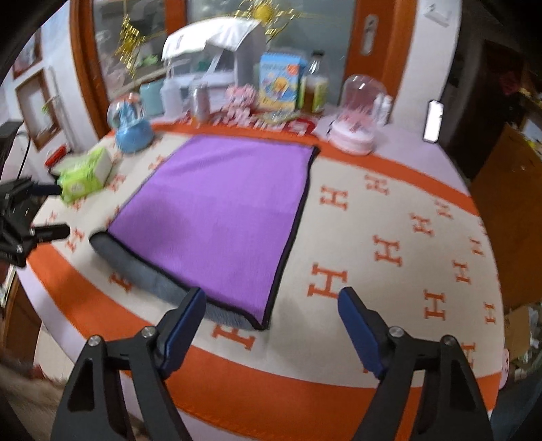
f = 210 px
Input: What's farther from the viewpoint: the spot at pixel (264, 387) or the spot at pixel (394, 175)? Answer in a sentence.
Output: The spot at pixel (394, 175) is further.
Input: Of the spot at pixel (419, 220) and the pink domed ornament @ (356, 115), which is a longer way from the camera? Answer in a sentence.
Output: The pink domed ornament @ (356, 115), it's more distant.
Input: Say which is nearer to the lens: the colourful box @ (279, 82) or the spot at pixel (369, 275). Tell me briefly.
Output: Looks like the spot at pixel (369, 275).
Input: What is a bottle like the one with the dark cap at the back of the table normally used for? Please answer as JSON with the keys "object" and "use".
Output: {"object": "bottle", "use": "holding liquid"}
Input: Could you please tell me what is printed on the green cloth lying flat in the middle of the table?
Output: The cloth is purple, and looks plain.
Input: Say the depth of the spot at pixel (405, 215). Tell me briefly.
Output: Close to 12.2 inches.
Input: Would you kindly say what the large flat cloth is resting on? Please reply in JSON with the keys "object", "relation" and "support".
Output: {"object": "cloth", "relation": "on", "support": "table"}
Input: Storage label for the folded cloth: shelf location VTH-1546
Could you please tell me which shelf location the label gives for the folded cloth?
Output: VTH-1546
